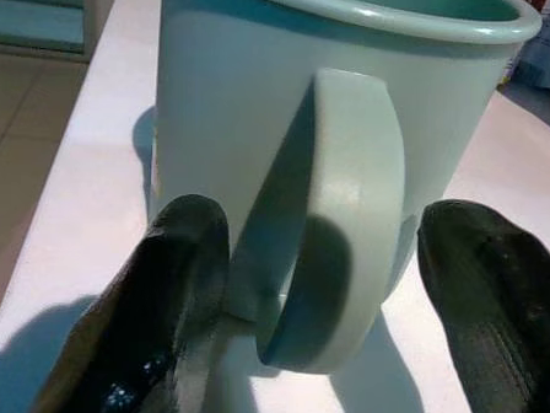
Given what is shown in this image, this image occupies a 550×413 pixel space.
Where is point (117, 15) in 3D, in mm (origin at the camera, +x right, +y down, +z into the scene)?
(-89, -108, 277)

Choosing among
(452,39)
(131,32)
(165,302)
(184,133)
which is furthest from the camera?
(131,32)

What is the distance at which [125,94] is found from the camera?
207 millimetres

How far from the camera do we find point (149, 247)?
77mm

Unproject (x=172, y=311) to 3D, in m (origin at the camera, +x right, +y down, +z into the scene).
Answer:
(-0.014, 0.014, 0.068)

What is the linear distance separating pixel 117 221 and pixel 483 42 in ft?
0.35

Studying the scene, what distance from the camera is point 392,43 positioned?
0.09 meters

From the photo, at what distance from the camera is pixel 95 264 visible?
13.2 cm

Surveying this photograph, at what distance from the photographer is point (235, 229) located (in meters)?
0.12

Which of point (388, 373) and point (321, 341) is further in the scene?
point (388, 373)

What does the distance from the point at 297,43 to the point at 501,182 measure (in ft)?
0.48

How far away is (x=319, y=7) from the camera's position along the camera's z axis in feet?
0.27

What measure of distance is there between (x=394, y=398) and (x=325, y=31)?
8.4 centimetres

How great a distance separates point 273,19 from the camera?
0.290 ft

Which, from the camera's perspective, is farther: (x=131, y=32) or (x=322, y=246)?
(x=131, y=32)

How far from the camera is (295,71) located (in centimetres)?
9.2

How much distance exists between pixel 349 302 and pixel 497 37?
0.06m

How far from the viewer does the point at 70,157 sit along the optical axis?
167mm

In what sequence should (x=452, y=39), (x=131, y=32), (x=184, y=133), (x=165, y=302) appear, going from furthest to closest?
(x=131, y=32) > (x=184, y=133) > (x=452, y=39) > (x=165, y=302)

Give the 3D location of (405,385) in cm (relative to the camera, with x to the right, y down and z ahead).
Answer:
(3.1, 4.2, 12.0)

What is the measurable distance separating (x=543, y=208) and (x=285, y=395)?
0.456ft

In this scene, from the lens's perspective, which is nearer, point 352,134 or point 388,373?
point 352,134
